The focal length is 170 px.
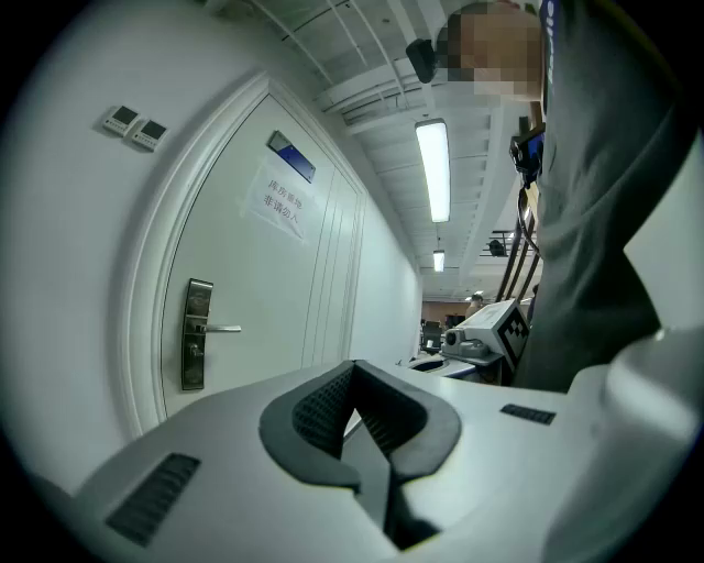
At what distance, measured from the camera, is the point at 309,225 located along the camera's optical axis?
2.575 ft

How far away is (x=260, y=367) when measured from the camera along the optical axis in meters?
0.55

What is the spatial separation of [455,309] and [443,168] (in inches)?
184.88

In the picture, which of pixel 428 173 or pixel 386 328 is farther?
pixel 386 328

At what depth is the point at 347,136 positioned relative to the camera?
1.06 metres

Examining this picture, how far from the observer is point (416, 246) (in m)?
3.16

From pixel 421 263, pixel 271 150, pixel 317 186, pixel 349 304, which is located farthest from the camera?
pixel 421 263

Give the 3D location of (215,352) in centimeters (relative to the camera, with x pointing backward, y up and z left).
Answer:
(-41.3, -22.8, 43.8)

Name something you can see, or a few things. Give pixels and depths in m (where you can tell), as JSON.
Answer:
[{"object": "white paper notice", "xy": [279, 202], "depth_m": 0.623}, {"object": "lock plate", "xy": [198, 334]}]

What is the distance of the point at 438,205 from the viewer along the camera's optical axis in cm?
145.9

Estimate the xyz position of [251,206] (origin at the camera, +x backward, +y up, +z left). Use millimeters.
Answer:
(-517, 271, 368)

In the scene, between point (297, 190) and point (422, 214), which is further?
point (422, 214)

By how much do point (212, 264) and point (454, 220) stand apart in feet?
8.85

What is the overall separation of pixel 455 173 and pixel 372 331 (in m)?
1.80

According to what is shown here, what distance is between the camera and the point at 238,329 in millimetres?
436

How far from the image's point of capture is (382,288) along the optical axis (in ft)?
5.63

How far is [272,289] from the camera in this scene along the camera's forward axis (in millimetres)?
618

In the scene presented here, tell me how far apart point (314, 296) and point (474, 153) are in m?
1.81
